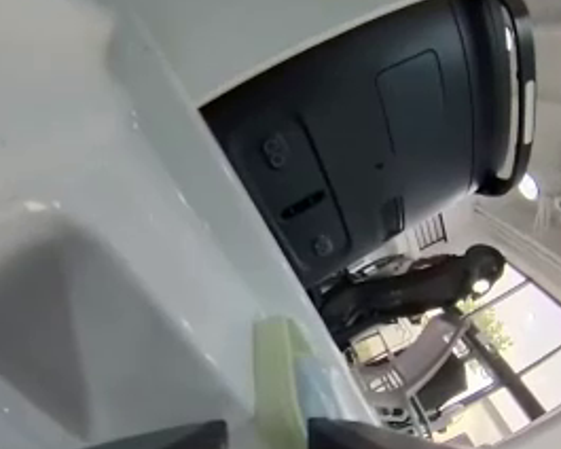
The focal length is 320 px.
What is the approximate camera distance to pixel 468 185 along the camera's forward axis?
66.7cm

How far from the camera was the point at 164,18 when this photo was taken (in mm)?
160

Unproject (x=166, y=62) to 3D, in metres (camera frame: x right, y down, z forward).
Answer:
(-0.060, -0.090, 0.162)

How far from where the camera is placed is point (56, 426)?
0.257 ft

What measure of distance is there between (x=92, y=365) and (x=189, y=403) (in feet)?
0.134

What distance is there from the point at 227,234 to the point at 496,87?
0.618 m

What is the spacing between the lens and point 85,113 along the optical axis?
0.105 m

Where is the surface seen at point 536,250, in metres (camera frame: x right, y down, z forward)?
(4.701, 0.341, 5.048)

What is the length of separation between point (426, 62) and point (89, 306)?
0.571 metres

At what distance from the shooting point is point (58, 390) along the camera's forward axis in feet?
0.267

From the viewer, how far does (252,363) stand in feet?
0.462

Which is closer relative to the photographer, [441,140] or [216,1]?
[216,1]

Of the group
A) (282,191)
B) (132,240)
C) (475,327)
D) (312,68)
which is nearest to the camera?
(132,240)

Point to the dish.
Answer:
(282,375)

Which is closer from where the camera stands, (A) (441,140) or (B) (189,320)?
(B) (189,320)

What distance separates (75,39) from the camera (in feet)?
0.334

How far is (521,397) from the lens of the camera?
3.640 metres

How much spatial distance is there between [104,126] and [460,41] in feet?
1.906
